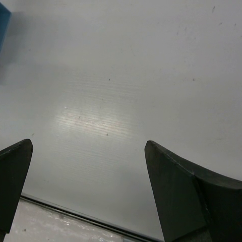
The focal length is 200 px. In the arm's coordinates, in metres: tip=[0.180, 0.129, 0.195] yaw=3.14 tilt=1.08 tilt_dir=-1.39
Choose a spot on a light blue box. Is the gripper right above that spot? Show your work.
Light blue box: pixel (2, 30)
Going straight down, the gripper lands at: (128, 150)
Gap right in the image ≈ -0.270 m
Gap up in the image ≈ 0.265 m
Image right, in the arm's axes = (cos(yaw), sin(yaw)) = (cos(3.14), sin(3.14)) = (-1.000, 0.002)
Image up, in the arm's axes = (-sin(yaw), cos(yaw)) = (-0.002, -1.000)
Move = gap right × image right + gap up × image up = -0.270 × (-1.000, 0.002) + 0.265 × (-0.002, -1.000) = (0.269, -0.266) m
Goal = tip + move = (0.180, 0.129) + (0.269, -0.266) = (0.449, -0.137) m
Length of the move = √(0.269² + (-0.266)²) = 0.378 m
Lined up (within 0.02 m)? 0.378 ≥ 0.02, so no
